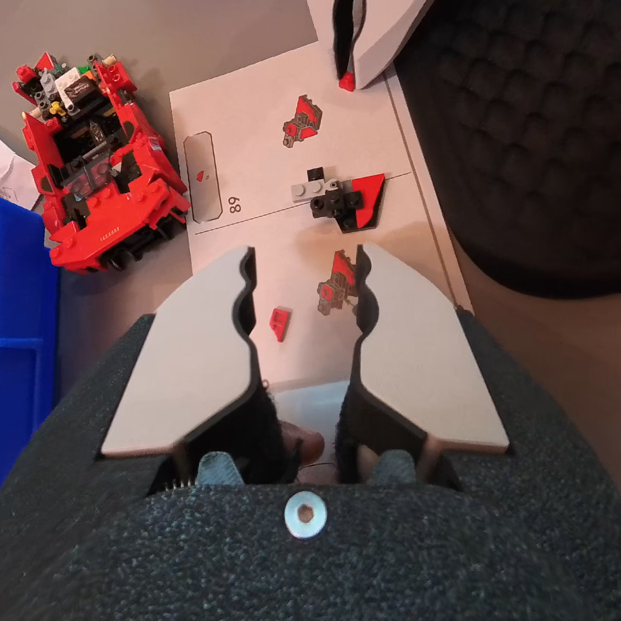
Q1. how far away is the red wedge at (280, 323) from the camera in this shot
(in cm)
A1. That's 16.5 centimeters.

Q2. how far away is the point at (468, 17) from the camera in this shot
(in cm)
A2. That's 14.5 centimeters.

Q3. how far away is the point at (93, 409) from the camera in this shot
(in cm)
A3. That's 7.2 centimeters.

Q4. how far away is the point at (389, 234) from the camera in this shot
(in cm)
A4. That's 16.1 centimeters.

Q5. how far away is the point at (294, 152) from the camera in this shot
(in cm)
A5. That's 17.5 centimeters.

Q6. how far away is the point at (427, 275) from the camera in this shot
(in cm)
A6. That's 15.6 centimeters.

